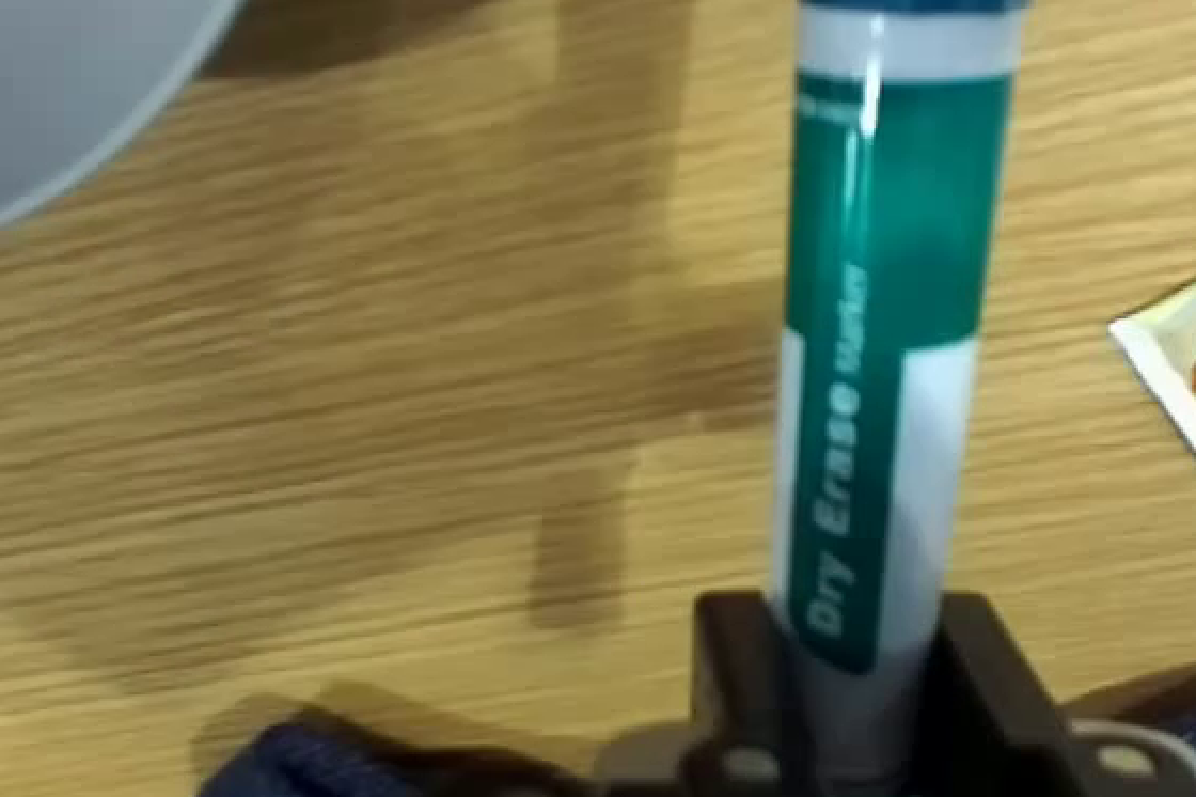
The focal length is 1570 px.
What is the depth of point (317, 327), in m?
0.277
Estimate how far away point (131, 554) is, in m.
0.312
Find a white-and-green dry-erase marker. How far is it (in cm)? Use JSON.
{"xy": [908, 22], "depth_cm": 11.8}
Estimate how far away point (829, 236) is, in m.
0.129
